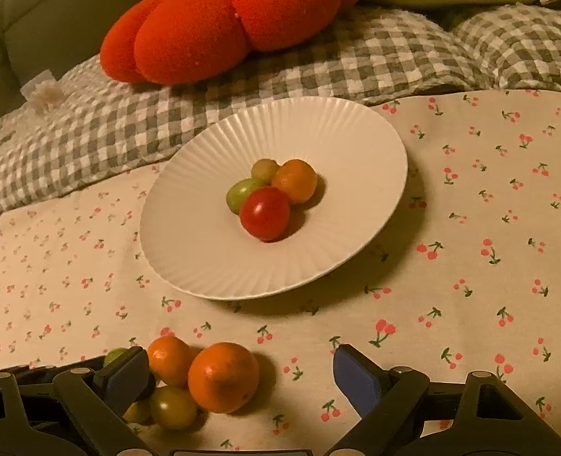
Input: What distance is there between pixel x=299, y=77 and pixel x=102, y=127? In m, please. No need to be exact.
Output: 0.26 m
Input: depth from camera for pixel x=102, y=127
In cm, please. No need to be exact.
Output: 42 cm
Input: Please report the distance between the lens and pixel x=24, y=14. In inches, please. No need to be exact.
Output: 30 in
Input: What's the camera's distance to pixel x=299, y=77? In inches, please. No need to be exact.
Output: 14 in
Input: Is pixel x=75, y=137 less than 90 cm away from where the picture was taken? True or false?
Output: True
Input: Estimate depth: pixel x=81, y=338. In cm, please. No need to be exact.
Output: 27 cm
